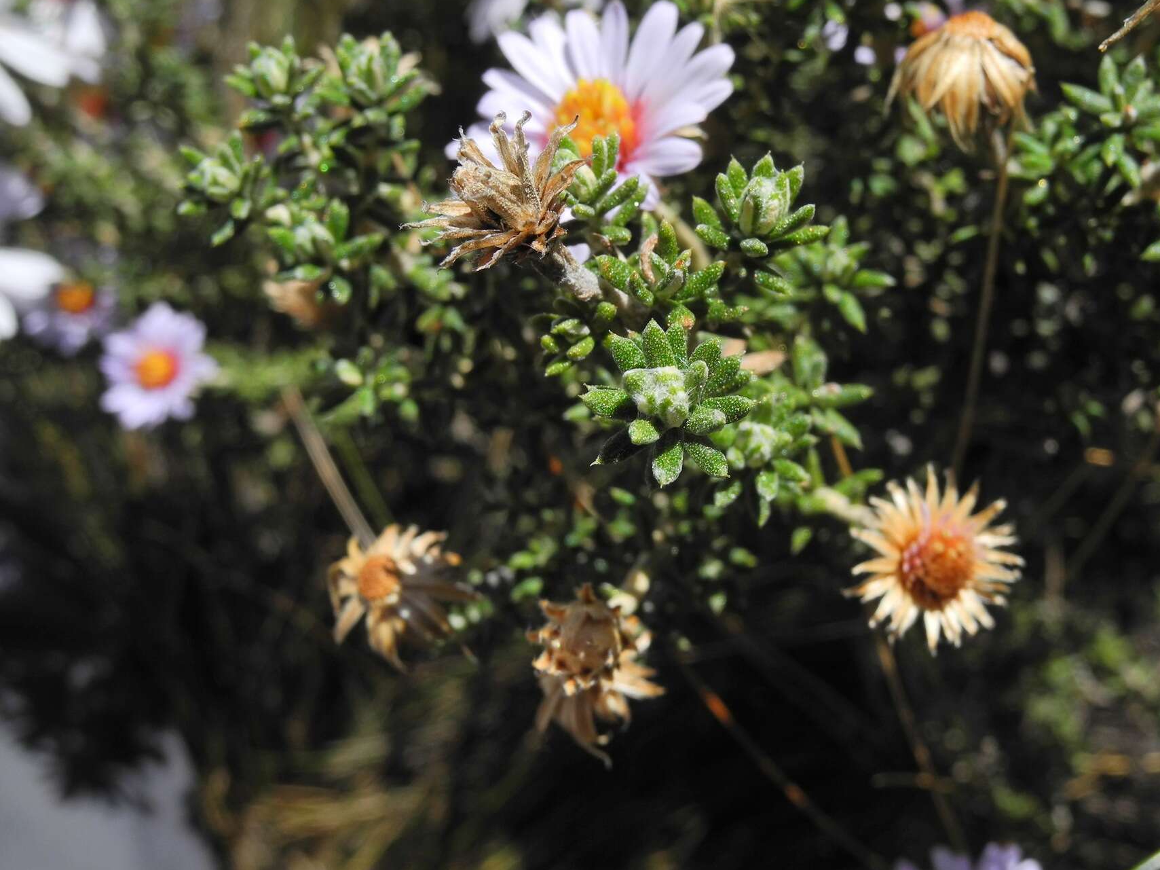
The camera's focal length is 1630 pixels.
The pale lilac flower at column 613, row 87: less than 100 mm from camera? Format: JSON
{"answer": false}

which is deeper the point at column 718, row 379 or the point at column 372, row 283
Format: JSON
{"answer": "point at column 372, row 283"}

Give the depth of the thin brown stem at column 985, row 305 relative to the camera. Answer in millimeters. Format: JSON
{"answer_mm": 207}

